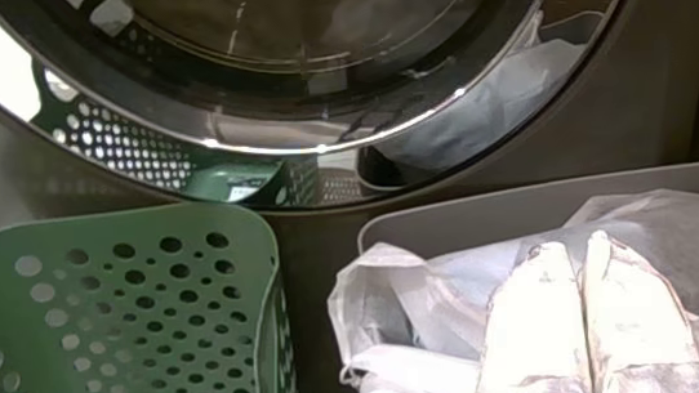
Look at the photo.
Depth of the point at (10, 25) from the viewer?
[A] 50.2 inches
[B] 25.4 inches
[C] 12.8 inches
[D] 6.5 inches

[B] 25.4 inches

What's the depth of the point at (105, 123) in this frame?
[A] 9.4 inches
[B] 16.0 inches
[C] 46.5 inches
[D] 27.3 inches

[D] 27.3 inches

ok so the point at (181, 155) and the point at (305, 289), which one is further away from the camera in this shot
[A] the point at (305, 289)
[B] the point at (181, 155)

[A] the point at (305, 289)

